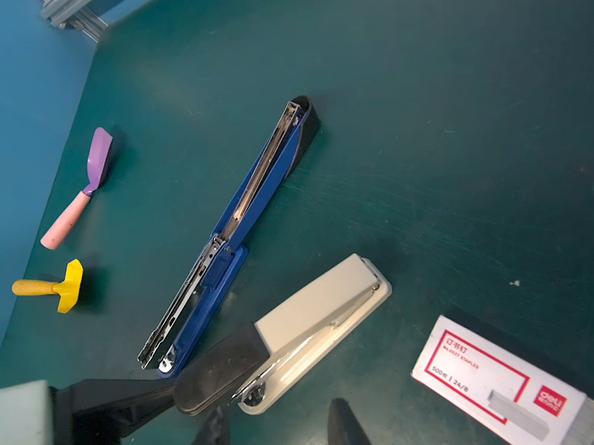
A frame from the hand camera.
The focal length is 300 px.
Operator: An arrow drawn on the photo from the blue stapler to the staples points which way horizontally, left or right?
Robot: right
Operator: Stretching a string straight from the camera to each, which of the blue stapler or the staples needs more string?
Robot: the blue stapler
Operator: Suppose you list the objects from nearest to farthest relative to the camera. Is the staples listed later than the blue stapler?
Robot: no
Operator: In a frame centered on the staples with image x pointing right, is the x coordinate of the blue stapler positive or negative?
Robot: negative
